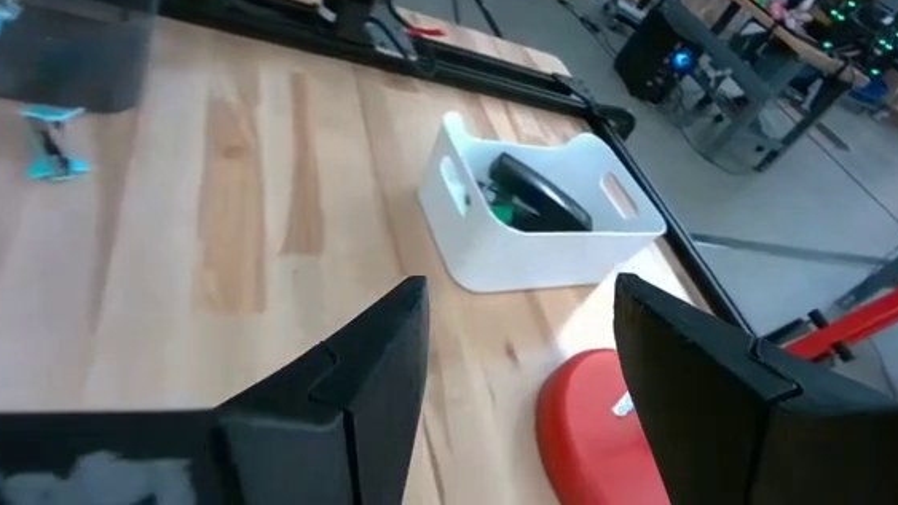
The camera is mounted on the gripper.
### fingertips—the white bin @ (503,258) distance? (Unit: centimetres)
28.2 centimeters

